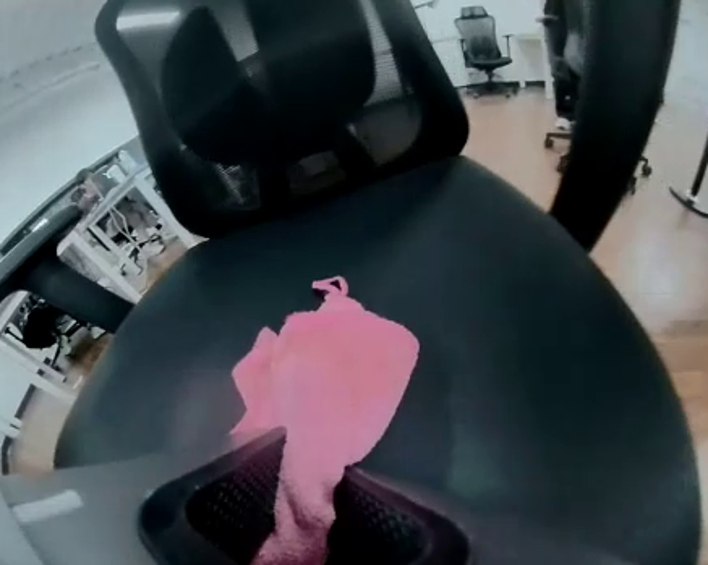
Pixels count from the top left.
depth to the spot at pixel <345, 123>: 0.295 m
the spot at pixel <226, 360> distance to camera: 0.157 m
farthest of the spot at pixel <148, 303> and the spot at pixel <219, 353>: the spot at pixel <148, 303>
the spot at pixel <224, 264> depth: 0.286 m
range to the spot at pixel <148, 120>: 0.266 m
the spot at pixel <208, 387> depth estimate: 0.141 m
